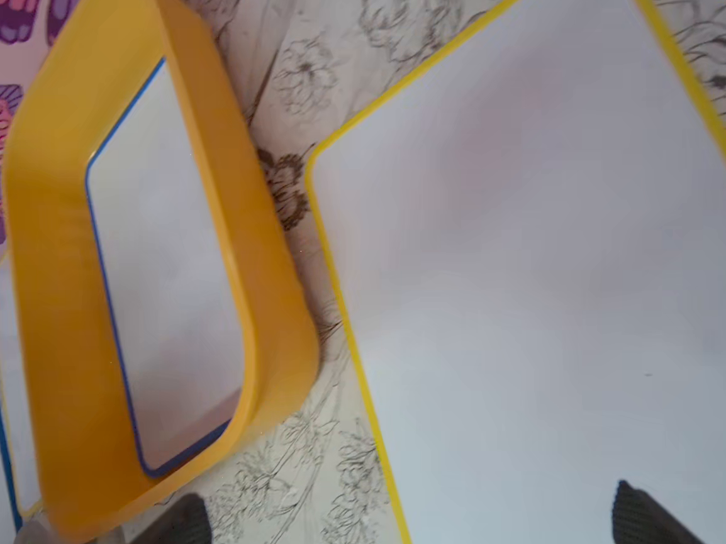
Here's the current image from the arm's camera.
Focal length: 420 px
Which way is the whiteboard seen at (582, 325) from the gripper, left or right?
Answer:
right
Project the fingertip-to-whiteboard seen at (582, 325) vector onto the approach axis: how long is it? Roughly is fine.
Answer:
around 108 mm
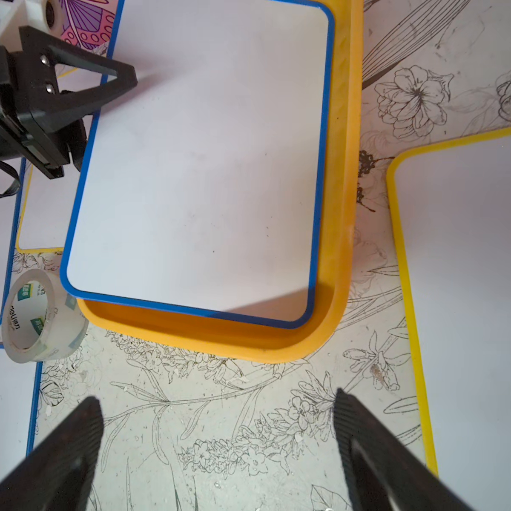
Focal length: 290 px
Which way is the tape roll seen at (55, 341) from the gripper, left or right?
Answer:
left
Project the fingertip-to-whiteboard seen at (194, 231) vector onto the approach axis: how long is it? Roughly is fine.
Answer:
around 141 mm
